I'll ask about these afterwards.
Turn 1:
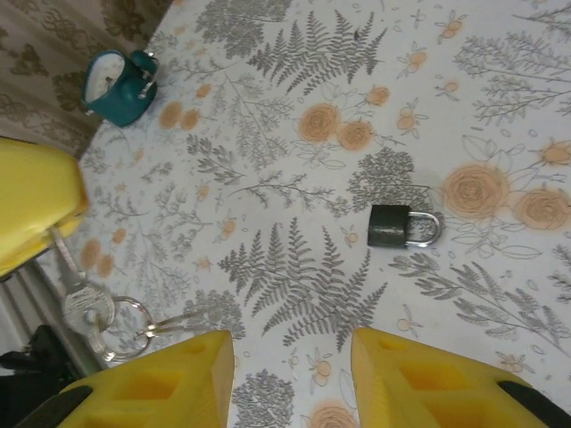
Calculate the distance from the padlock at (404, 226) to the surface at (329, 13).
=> 0.247 meters.
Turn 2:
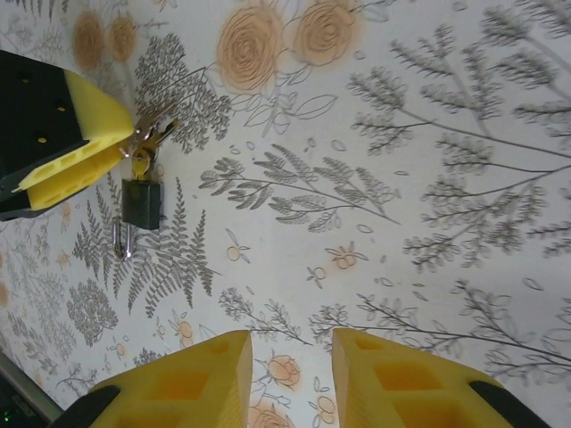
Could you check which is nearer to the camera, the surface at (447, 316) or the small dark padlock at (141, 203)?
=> The surface at (447, 316).
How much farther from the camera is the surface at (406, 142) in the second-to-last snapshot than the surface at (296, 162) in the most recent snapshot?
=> 0.115 meters.
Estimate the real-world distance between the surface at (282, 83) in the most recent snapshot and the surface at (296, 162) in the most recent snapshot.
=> 0.037 meters.
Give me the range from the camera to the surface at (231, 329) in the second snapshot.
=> 0.194 meters.
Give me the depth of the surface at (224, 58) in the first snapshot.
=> 0.422 meters.
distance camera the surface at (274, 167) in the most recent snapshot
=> 0.168 meters.
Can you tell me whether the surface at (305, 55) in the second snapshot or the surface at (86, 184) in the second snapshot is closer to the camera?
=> The surface at (305, 55) in the second snapshot.
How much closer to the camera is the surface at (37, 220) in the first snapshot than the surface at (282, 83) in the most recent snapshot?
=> 0.071 meters.
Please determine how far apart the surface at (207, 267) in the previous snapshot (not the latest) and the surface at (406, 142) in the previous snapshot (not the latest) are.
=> 0.212 meters.
